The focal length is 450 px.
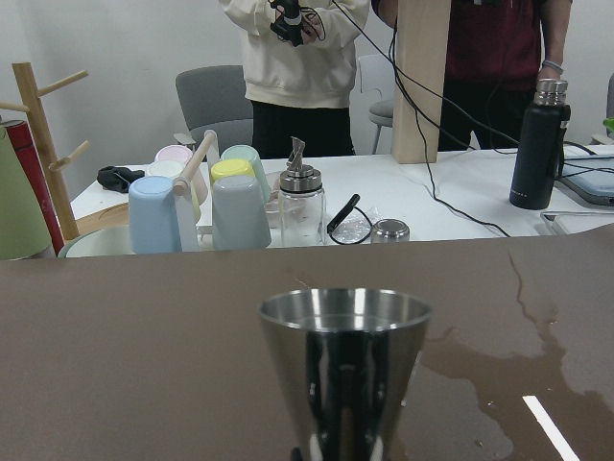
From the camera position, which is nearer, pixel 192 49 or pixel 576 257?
pixel 576 257

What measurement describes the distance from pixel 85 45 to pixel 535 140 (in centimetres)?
204.2

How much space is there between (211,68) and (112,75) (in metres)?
0.551

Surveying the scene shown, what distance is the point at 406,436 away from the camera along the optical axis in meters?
0.278

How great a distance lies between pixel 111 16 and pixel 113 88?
1.045ft

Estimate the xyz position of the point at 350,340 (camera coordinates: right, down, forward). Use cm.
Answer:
(1.6, 4.0, 16.7)

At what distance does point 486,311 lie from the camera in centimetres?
38.8

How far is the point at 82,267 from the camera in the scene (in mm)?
474

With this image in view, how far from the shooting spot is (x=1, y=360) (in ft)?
1.144

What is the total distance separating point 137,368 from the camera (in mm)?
338

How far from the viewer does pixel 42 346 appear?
0.362 meters

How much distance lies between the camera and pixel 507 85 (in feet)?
4.436

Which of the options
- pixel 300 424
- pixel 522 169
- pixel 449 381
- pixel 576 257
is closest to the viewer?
pixel 300 424

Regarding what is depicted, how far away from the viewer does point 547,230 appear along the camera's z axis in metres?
0.743

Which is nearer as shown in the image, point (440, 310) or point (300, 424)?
point (300, 424)

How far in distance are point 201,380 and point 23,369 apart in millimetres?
141

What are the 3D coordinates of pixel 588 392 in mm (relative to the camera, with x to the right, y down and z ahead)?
(193, 109, 304)

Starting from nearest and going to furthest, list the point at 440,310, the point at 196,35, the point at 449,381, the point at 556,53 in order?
the point at 449,381 < the point at 440,310 < the point at 556,53 < the point at 196,35

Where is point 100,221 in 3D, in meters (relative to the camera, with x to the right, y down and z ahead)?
(-0.377, -0.021, 0.812)

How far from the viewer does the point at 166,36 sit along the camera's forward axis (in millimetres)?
2079

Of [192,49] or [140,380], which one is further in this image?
[192,49]

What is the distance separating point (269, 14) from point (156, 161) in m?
0.788

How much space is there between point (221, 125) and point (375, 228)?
149.5 centimetres
